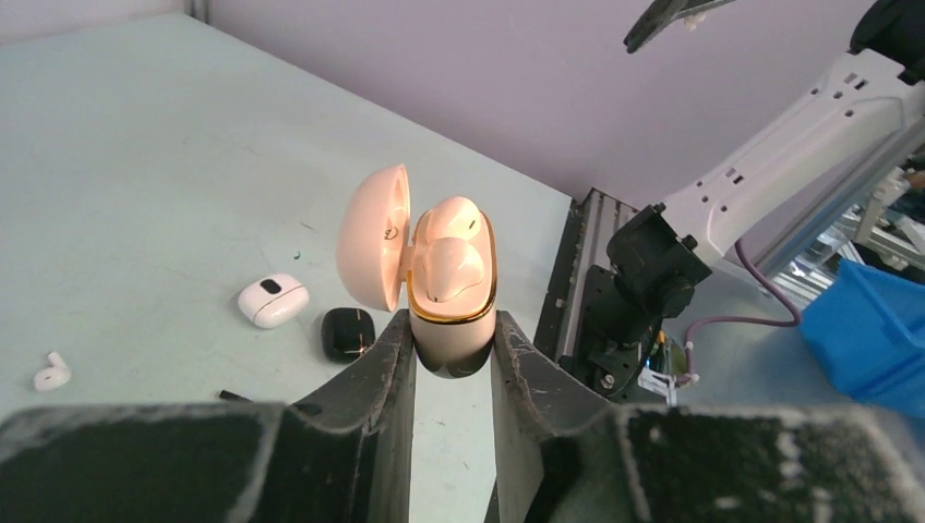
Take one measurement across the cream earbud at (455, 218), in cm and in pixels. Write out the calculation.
Physical size ≈ 1.4 cm
Opposite edges: (429, 220), (481, 217)
Apparent size = sqrt((481 - 429)^2 + (220 - 217)^2) = 52 px
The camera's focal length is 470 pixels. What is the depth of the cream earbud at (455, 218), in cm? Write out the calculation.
Distance from the camera = focal length * physical size / apparent size = 470 * 1.4 / 52 = 12.7 cm
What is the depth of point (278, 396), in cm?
35.6
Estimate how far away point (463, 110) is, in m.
0.758
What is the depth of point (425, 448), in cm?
36.6
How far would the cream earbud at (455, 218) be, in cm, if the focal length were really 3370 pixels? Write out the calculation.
Distance from the camera = focal length * physical size / apparent size = 3370 * 1.4 / 52 = 90.7 cm
